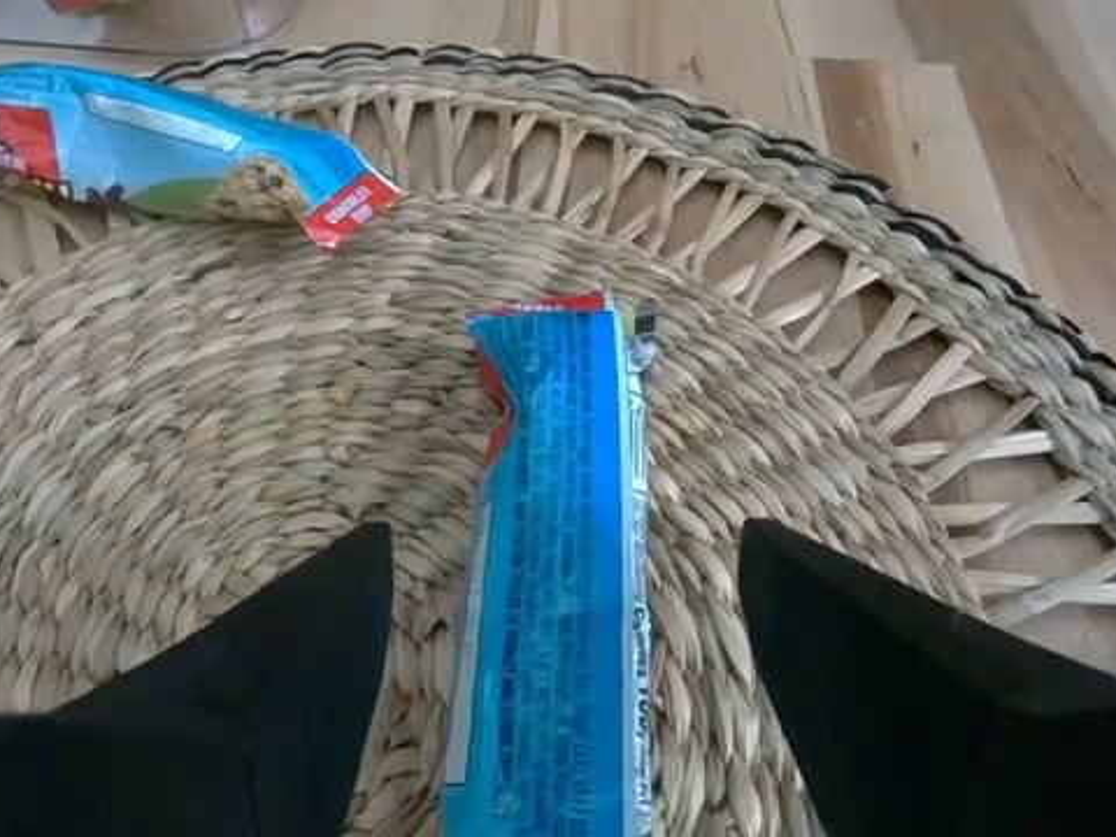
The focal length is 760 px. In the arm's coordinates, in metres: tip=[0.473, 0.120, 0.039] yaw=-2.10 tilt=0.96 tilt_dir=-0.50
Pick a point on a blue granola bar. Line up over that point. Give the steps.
Blue granola bar: at (547, 559)
Going straight down, the gripper lands at: (565, 576)
Error right in the picture: about -0.003 m
Error up in the picture: about 0.003 m
Picture right, in the arm's axes = (cos(yaw), sin(yaw)) = (cos(-2.10), sin(-2.10)) = (-0.505, -0.863)
Picture up, in the arm's axes = (-sin(yaw), cos(yaw)) = (0.863, -0.505)
Move = error right * picture right + error up * picture up = -0.003 * (-0.505, -0.863) + 0.003 * (0.863, -0.505) = (0.004, 0.001) m
Goal = tip + move = (0.473, 0.120) + (0.004, 0.001) = (0.477, 0.121) m
Length of the move = sqrt(0.004^2 + 0.001^2) = 0.004 m
Already lined up (within 0.02 m)? 0.004 < 0.02, so yes
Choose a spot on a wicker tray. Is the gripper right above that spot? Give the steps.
Wicker tray: at (89, 466)
Going straight down, the gripper lands at: (565, 576)
Error right in the picture: about -0.098 m
Error up in the picture: about 0.035 m
Picture right, in the arm's axes = (cos(yaw), sin(yaw)) = (cos(-2.10), sin(-2.10)) = (-0.505, -0.863)
Picture up, in the arm's axes = (-sin(yaw), cos(yaw)) = (0.863, -0.505)
Move = error right * picture right + error up * picture up = -0.098 * (-0.505, -0.863) + 0.035 * (0.863, -0.505) = (0.080, 0.067) m
Goal = tip + move = (0.473, 0.120) + (0.080, 0.067) = (0.553, 0.187) m
Length of the move = sqrt(0.080^2 + 0.067^2) = 0.104 m
Lined up (within 0.02 m)? 0.104 >= 0.02, so no
